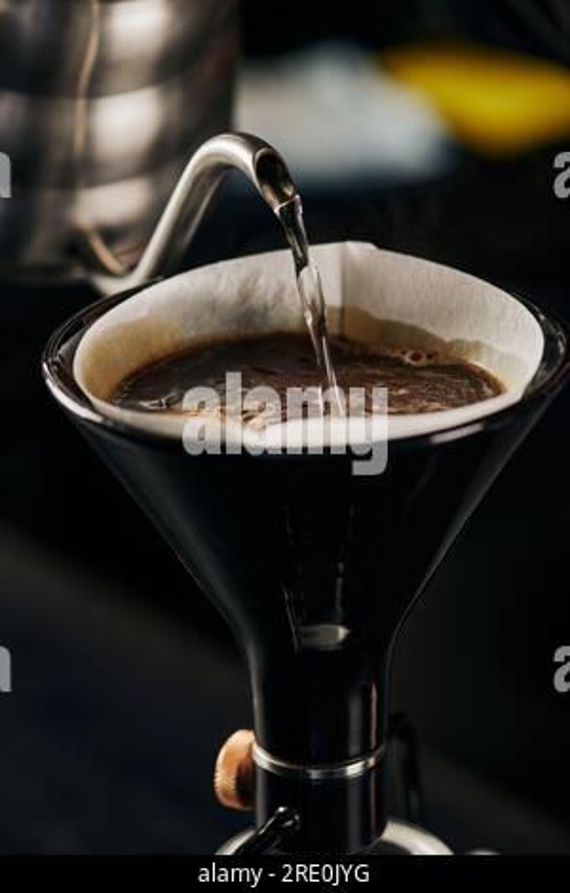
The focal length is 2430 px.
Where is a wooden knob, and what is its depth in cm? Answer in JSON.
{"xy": [236, 772], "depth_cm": 63.5}
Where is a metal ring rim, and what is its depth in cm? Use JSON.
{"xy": [316, 770], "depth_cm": 61.1}
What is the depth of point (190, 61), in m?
0.79
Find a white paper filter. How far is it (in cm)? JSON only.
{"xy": [352, 314], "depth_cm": 63.9}
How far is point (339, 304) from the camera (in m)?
0.64
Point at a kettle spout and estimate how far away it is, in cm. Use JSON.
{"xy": [200, 202], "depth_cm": 66.6}
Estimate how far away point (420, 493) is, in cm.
56.0
